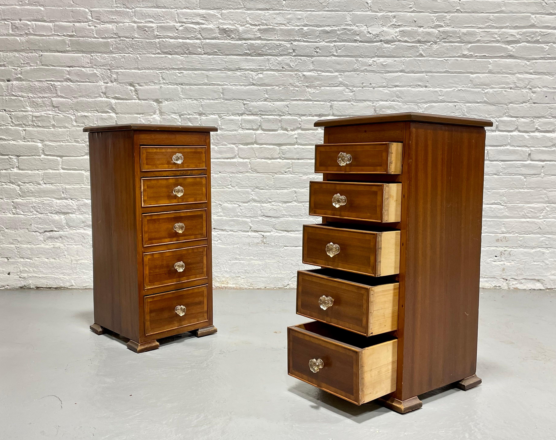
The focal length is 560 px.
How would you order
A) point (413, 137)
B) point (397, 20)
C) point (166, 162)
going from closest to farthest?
1. point (413, 137)
2. point (166, 162)
3. point (397, 20)

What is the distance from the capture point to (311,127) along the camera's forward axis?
3.53 meters

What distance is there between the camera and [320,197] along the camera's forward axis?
194 cm

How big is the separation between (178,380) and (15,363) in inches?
28.1

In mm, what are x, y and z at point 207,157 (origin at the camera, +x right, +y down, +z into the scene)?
(-330, -292, 2628)

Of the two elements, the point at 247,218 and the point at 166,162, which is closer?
the point at 166,162

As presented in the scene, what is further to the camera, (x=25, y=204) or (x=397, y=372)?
(x=25, y=204)

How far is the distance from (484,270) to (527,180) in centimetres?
63

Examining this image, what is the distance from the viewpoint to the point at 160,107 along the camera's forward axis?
3.50 m

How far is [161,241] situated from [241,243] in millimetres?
1125

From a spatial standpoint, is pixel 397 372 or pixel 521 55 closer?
pixel 397 372

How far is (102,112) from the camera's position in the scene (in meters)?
3.50

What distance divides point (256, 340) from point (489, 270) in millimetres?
1792

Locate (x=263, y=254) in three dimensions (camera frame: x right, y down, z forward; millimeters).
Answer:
(-95, 222, 3593)

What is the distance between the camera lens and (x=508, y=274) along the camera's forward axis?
361cm

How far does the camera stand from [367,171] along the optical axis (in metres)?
1.79

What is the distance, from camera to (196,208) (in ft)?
8.59

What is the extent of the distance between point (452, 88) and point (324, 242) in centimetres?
208

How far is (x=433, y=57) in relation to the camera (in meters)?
3.50

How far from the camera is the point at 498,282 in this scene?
3.62 metres

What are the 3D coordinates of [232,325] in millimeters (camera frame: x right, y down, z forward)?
(-231, 535, 2819)

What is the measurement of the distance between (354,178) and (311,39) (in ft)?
6.12

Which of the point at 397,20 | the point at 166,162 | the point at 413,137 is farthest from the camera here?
the point at 397,20
